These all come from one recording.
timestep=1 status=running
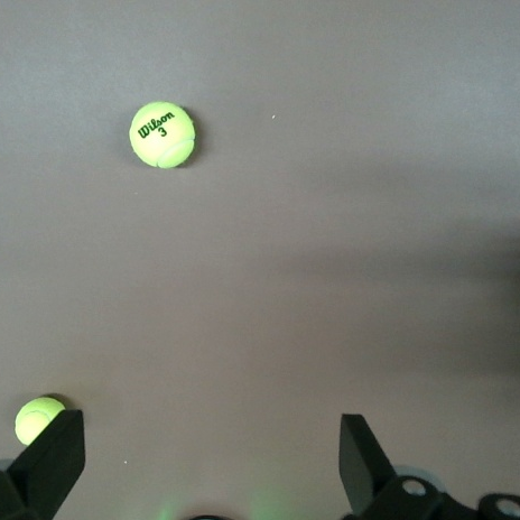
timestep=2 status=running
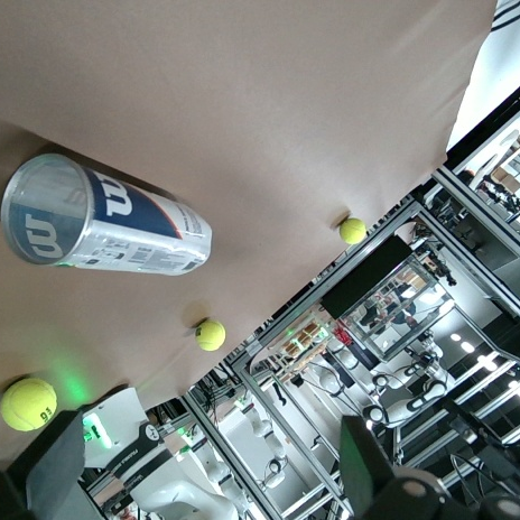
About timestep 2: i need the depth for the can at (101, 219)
About 29.9 centimetres
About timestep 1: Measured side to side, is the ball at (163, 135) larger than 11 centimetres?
No
